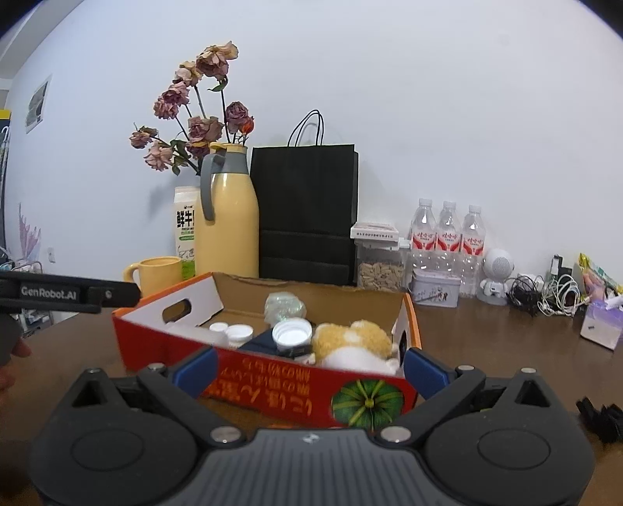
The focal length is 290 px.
Prompt: Estimate how far from the lens the plush toy seen at (354, 342) is.
Response: 29.3 centimeters

Prompt: Estimate how far from the lens the point at (477, 306) is.
Response: 58.1 centimeters

Prompt: Estimate how far from the lens the cardboard box seen at (273, 379) is.
Response: 23.0 centimeters

Prompt: Estimate how far from the lens the white-capped jar seen at (291, 332) is.
Response: 29.5 centimeters

